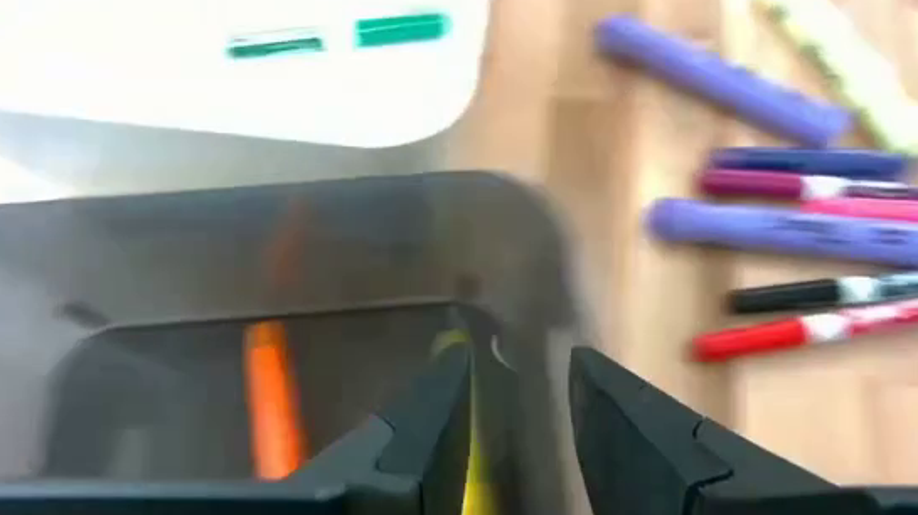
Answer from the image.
In the image, the sideways direction away from the orange marker seen at column 280, row 448 for the gripper is right.
For the red marker seen at column 822, row 327 versus the orange marker seen at column 280, row 448 in the camera frame, the vertical direction is up.
The gripper lines up with the red marker seen at column 822, row 327 by moving to the right.
